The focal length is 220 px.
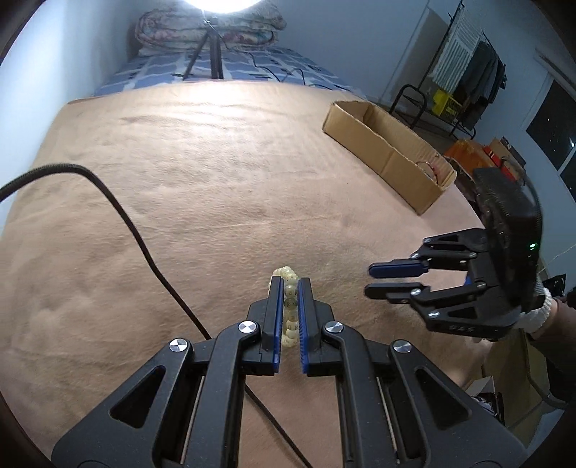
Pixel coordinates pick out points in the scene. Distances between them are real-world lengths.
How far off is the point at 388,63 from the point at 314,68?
1.340 meters

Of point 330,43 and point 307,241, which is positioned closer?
point 307,241

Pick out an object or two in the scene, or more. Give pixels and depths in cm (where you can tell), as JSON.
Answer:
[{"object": "tripod", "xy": [212, 54], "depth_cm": 41.6}, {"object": "black cable", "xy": [144, 245]}, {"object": "long open cardboard box", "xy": [389, 151], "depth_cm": 32.0}, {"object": "pale green bead bracelet", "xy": [290, 310]}]

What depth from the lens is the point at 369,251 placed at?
10.13 inches

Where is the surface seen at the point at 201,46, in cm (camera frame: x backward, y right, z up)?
(-41.5, -23.4, 48.6)

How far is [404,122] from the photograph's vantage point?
175.5 cm

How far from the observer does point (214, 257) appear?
0.204 m

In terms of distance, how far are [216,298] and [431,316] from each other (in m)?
0.180

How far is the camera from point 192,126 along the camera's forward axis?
12.54 inches

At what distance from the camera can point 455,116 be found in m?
1.732

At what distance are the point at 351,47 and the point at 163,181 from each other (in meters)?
2.006

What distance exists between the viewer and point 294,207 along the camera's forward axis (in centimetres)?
26.7

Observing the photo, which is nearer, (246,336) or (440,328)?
(246,336)

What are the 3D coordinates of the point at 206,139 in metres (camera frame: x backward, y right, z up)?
(-0.306, -0.126, 0.136)

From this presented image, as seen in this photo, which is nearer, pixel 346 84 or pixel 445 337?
pixel 445 337

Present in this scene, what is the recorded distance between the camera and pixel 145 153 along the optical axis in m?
0.259

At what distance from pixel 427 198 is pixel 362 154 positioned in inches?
5.40

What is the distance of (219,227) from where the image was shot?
0.737ft
